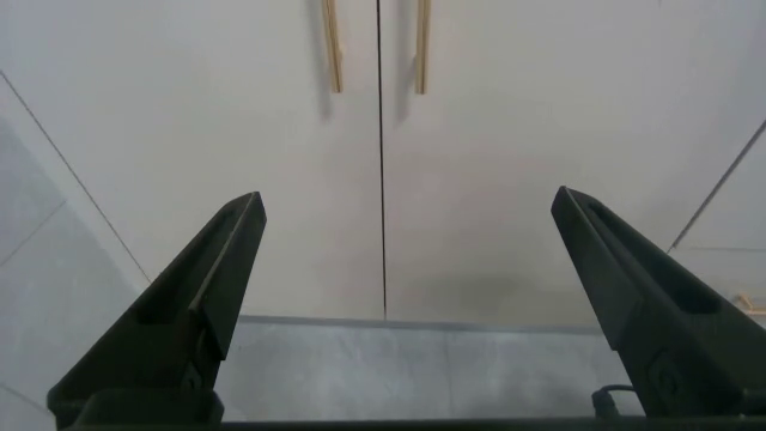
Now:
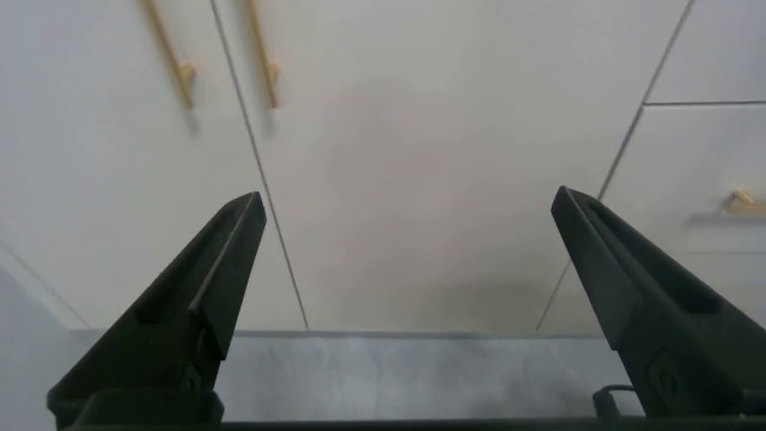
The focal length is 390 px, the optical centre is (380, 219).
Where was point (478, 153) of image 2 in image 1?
[604, 145]
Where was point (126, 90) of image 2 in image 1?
[283, 77]
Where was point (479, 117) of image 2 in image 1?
[615, 110]
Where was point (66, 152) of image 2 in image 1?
[206, 137]
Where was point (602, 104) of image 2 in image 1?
[738, 99]
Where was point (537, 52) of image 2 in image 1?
[689, 47]
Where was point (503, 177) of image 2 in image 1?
[622, 169]
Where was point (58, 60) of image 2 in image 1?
[227, 47]
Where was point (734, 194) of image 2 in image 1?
out of view
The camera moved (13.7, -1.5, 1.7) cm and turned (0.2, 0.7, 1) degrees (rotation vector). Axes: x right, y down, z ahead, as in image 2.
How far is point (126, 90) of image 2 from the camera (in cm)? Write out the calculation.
In image 1: (283, 77)
Lens distortion: small
Corrected for the turn = (283, 77) rotated by (-0.2, -0.7, -1) degrees = (276, 80)
Shift in x = 276 - 126 = 150 px
Pixels from centre = 276 - 380 = -104 px
Depth = (focal length · move right - pixels from centre · move ahead) / shift = (390 · 13.7 - (-104) · 1.7) / 150 = (5343 - (-176.8)) / 150 = 5519.8 / 150 = 36.8 cm
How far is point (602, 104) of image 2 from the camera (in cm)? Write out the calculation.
In image 1: (738, 99)
Lens distortion: too large to triangulate
Estimated depth ≈ 36.7 cm
